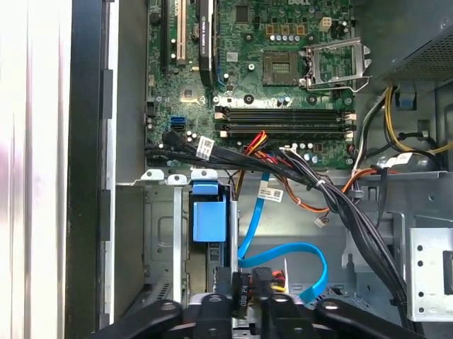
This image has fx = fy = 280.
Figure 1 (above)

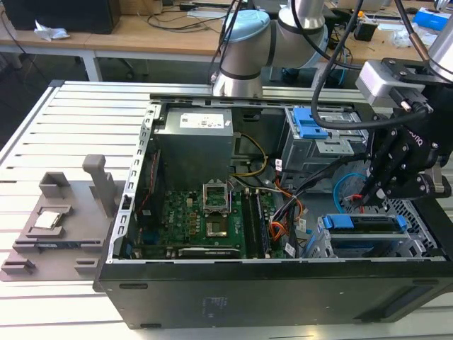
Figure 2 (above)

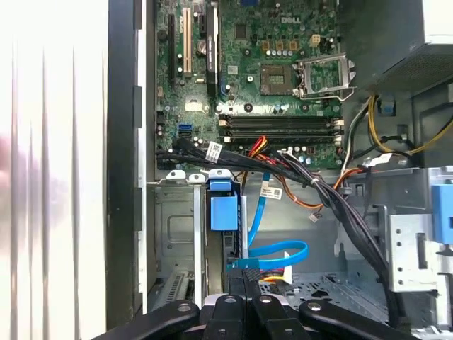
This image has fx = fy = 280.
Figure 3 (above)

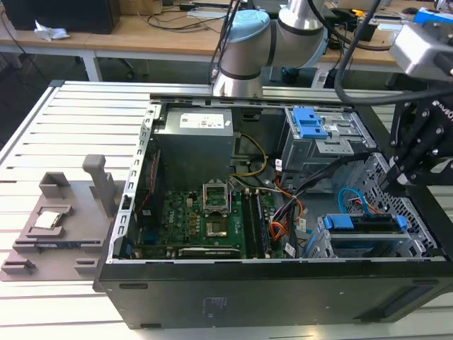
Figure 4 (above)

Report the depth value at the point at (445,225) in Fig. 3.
~21.5 cm
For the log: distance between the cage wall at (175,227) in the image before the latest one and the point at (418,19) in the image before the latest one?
~33.6 cm
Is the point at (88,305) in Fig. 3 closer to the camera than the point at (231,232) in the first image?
no
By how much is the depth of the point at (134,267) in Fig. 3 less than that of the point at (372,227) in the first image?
4.2 cm
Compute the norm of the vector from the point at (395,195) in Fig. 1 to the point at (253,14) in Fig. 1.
~25.8 cm
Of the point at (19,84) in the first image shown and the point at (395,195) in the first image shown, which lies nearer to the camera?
the point at (395,195) in the first image shown
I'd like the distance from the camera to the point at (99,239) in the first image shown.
~17.1 cm
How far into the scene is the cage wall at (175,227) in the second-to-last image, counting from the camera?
~36.9 cm
